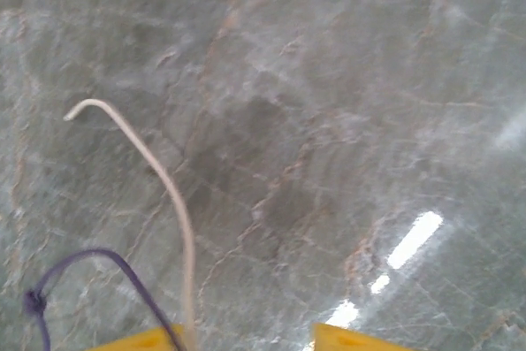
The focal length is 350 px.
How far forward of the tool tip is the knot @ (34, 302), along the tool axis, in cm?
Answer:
3.7 cm
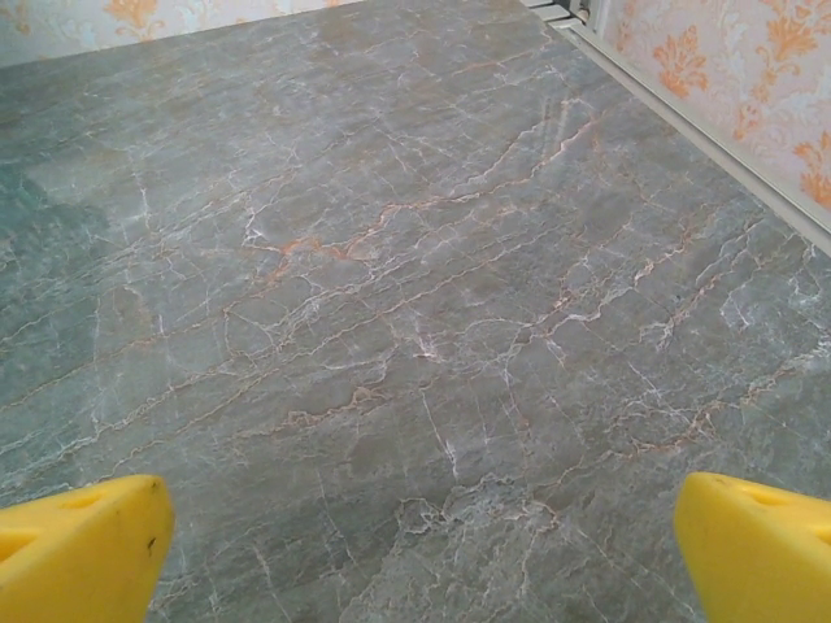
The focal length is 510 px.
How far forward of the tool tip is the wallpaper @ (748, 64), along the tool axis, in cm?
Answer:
28.2 cm
